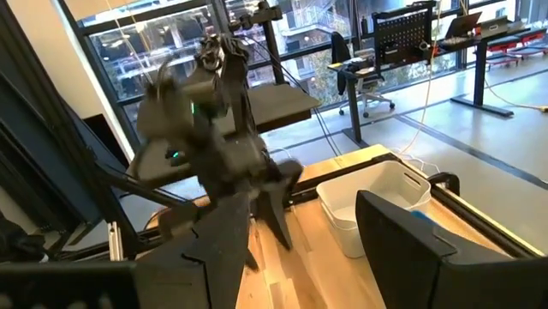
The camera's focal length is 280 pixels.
Let me know the depth of the surface at x=443, y=184. [m] Format: JSON
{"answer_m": 0.64}
Let me know the depth of the surface at x=271, y=114. [m] Format: JSON
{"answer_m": 1.05}
Let me know the depth of the surface at x=151, y=47. [m] Format: JSON
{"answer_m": 3.26}
Let me know the depth of the surface at x=508, y=119. [m] Format: JSON
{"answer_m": 2.66}
